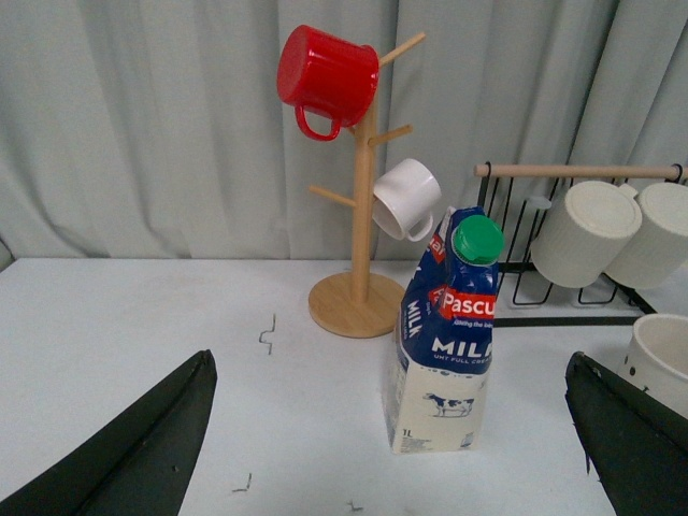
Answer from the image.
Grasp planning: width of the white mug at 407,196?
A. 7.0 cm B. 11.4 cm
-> A
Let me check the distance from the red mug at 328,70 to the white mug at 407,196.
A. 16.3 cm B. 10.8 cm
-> A
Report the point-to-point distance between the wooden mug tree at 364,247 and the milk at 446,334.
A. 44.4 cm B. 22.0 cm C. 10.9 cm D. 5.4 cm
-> B
